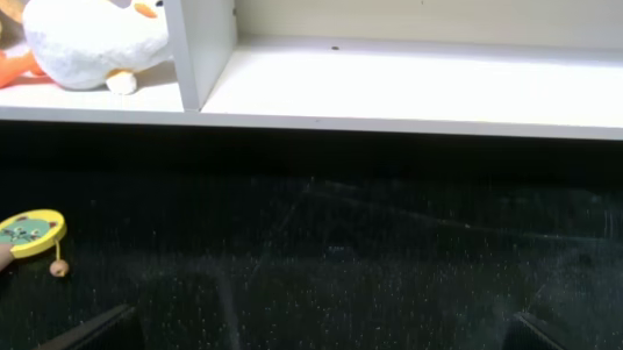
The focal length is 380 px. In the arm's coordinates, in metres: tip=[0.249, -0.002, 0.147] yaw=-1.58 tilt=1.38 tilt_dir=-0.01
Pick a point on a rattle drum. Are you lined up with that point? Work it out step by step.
Rattle drum: at (18, 238)
Going straight down, the gripper lands: below the picture
Gap right in the picture ≈ -0.233 m
Gap up in the picture ≈ 0.141 m
Picture right, in the arm's axes = (cos(yaw), sin(yaw)) = (cos(-1.58), sin(-1.58)) = (-0.009, -1.000)
Picture up, in the arm's axes = (-sin(yaw), cos(yaw)) = (1.000, -0.009)
Move = gap right × picture right + gap up × picture up = -0.233 × (-0.009, -1.000) + 0.141 × (1.000, -0.009) = (0.143, 0.232) m
Goal = tip + move = (0.249, -0.002) + (0.143, 0.232) = (0.392, 0.230) m
Length of the move = √(0.143² + 0.232²) = 0.273 m
Lined up (within 0.02 m)? 0.273 ≥ 0.02, so no
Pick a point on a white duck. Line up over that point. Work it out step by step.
White duck: at (92, 38)
Going straight down, the gripper lands: below the picture
Gap right in the picture ≈ -0.176 m
Gap up in the picture ≈ 0.232 m
Picture right, in the arm's axes = (cos(yaw), sin(yaw)) = (cos(-1.58), sin(-1.58)) = (-0.009, -1.000)
Picture up, in the arm's axes = (-sin(yaw), cos(yaw)) = (1.000, -0.009)
Move = gap right × picture right + gap up × picture up = -0.176 × (-0.009, -1.000) + 0.232 × (1.000, -0.009) = (0.234, 0.174) m
Goal = tip + move = (0.249, -0.002) + (0.234, 0.174) = (0.483, 0.172) m
Length of the move = √(0.234² + 0.174²) = 0.292 m
Already lined up (within 0.02 m)? 0.292 ≥ 0.02, so no
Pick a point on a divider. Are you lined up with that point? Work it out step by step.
Divider: at (205, 44)
Going straight down, the gripper lands: below the picture
Gap right in the picture ≈ -0.100 m
Gap up in the picture ≈ 0.257 m
Picture right, in the arm's axes = (cos(yaw), sin(yaw)) = (cos(-1.58), sin(-1.58)) = (-0.009, -1.000)
Picture up, in the arm's axes = (-sin(yaw), cos(yaw)) = (1.000, -0.009)
Move = gap right × picture right + gap up × picture up = -0.100 × (-0.009, -1.000) + 0.257 × (1.000, -0.009) = (0.258, 0.098) m
Goal = tip + move = (0.249, -0.002) + (0.258, 0.098) = (0.507, 0.096) m
Length of the move = √(0.258² + 0.098²) = 0.276 m
Lined up (within 0.02 m)? 0.276 ≥ 0.02, so no
